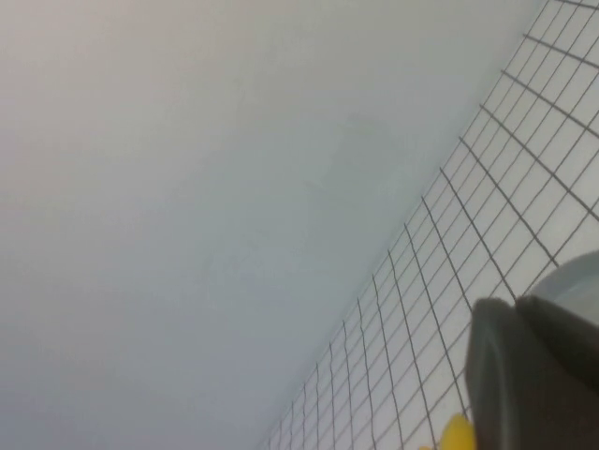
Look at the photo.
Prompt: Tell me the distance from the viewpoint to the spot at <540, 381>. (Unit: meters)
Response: 0.082 m

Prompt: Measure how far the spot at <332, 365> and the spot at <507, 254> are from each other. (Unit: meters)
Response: 0.373 m

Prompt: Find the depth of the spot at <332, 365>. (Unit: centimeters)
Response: 80.6 cm

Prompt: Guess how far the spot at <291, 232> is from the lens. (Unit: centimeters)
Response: 77.0 cm

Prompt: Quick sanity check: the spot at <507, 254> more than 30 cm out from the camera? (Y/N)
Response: Y

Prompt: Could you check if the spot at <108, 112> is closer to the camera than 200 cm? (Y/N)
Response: Y

